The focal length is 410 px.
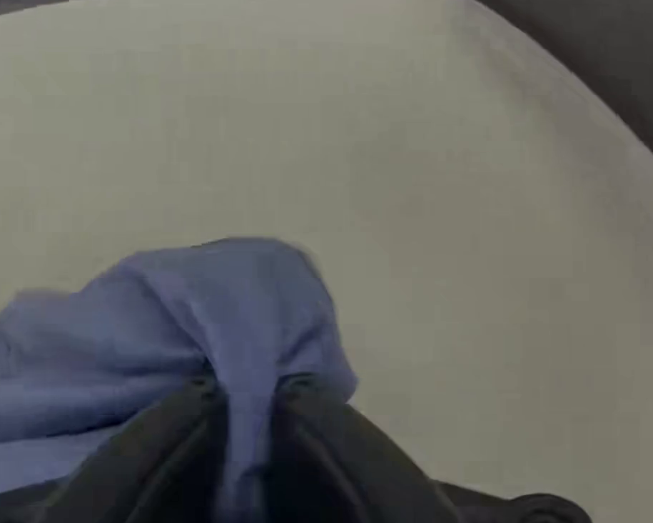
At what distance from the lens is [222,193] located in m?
0.437

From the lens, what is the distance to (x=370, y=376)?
0.348 metres

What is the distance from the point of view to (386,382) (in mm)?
348

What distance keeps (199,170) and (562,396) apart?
467mm

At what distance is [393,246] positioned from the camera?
43.1 centimetres

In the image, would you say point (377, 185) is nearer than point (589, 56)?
Yes

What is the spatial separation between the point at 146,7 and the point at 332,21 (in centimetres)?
43.0

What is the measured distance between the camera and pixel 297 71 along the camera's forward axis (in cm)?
60.8

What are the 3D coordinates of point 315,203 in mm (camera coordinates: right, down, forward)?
(-11, -64, 449)

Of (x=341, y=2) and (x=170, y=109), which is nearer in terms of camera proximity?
(x=170, y=109)

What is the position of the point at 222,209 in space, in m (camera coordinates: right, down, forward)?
(-0.112, -0.055, 0.423)

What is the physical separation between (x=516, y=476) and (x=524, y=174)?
39.3 centimetres

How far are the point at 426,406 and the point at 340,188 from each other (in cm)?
25.7

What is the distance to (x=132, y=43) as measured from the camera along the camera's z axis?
0.618 meters

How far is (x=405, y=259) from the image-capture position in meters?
0.423

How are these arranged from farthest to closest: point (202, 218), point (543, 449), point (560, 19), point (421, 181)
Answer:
point (560, 19) → point (421, 181) → point (202, 218) → point (543, 449)

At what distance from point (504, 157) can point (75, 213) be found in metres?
0.570

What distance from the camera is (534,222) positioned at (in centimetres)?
48.3

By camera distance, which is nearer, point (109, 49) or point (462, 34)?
point (109, 49)

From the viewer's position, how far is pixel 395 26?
767 mm

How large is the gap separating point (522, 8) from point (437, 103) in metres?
0.538

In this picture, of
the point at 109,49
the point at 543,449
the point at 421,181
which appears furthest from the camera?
the point at 109,49

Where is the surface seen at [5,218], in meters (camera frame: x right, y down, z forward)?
(-0.363, -0.035, 0.363)
